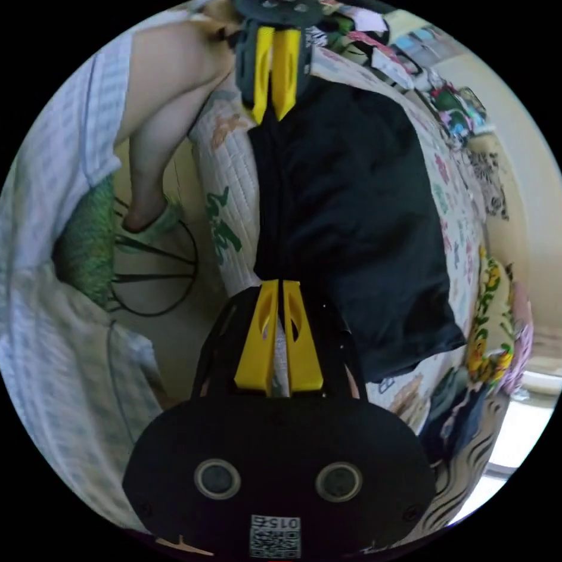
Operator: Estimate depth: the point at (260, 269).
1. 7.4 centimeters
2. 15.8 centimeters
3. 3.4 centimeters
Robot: 2
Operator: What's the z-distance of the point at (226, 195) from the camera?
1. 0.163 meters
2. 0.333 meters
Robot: 1
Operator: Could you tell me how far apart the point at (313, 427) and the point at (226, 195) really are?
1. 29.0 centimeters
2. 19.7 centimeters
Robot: 2
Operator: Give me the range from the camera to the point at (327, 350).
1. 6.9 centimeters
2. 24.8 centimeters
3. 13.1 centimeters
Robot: 1
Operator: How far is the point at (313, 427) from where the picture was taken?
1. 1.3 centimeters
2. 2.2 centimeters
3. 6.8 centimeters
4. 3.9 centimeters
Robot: 4
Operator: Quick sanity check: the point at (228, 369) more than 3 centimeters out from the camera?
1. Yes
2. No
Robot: 1
